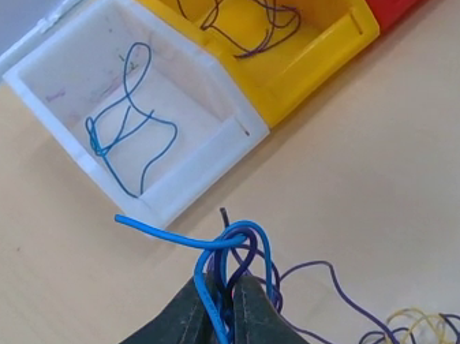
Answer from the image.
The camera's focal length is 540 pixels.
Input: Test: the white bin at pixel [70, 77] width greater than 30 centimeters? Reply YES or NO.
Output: NO.
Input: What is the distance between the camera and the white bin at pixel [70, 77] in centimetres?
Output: Roughly 45.0 centimeters.
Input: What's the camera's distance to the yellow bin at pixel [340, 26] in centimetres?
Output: Roughly 40.4 centimeters.
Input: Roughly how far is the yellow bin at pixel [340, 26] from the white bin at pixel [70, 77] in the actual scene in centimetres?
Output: Roughly 22.7 centimeters.
